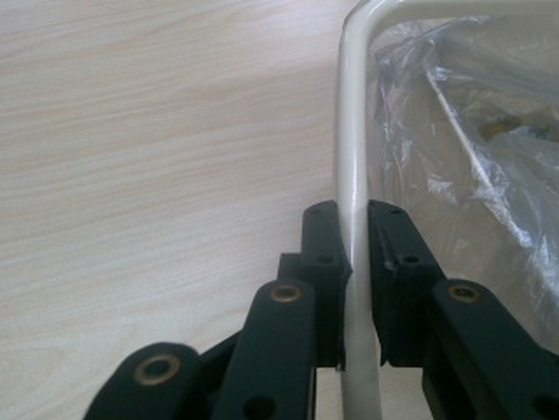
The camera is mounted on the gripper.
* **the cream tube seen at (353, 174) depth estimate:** 0.100 metres
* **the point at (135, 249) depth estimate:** 0.261 metres
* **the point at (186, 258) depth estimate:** 0.259 metres
